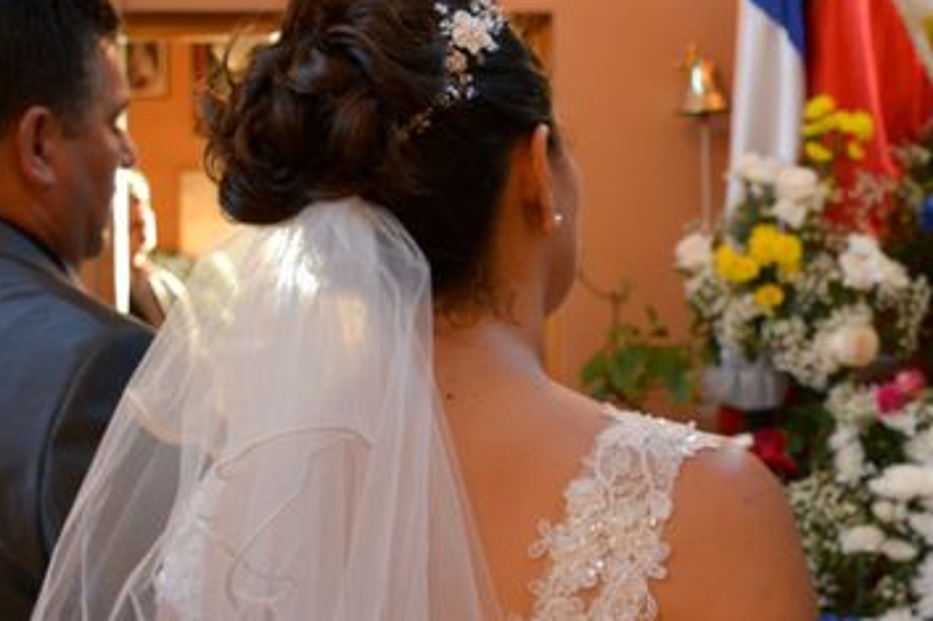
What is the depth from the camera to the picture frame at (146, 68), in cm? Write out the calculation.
Edge pixels: (146, 39), (146, 96)
Actual size across the view: about 22.0 cm
Size in pixels = 96 - 39 = 57 px
Focal length: about 1610 px
Depth = focal length * actual size / size in pixels = 1610 * 22.0 / 57 = 621.4 cm
